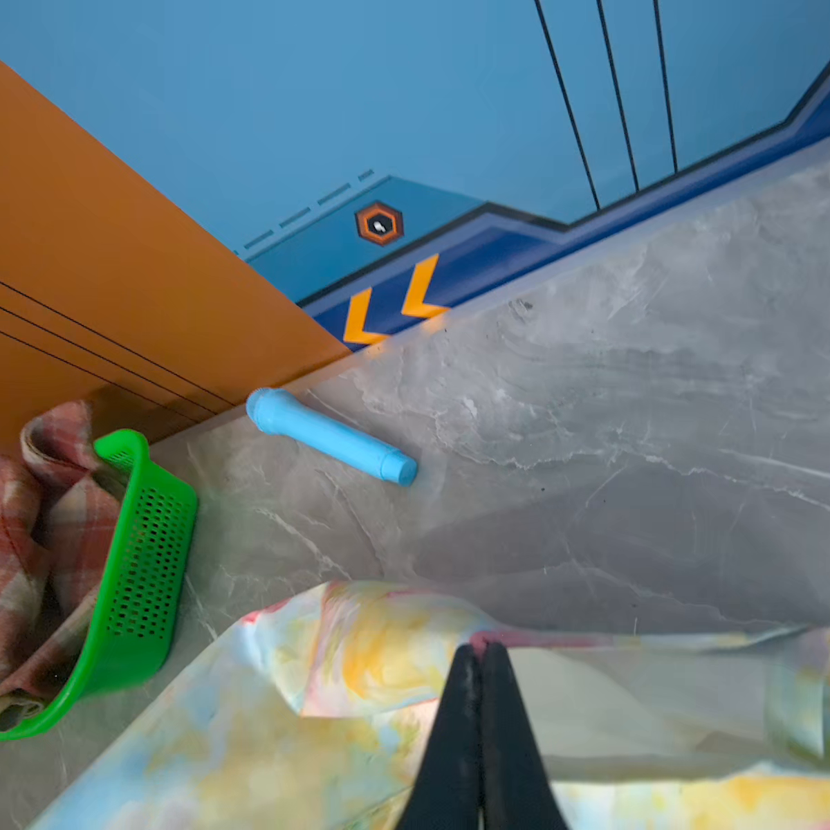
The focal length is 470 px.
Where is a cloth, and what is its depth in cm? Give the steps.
Location: (42, 508)
Edges: (35, 419), (50, 698)
Size in the image = √((50 − 35)² + (698 − 419)²) = 279 px
True size ≈ 28.0 cm
Distance = focal length × true size ÷ size in the image = 470 × 28.0 ÷ 279 = 47.2 cm
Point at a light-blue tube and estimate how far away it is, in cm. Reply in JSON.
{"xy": [277, 413], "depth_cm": 49.7}
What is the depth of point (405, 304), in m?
0.522
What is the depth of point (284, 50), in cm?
31.4
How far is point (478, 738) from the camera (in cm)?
6.9
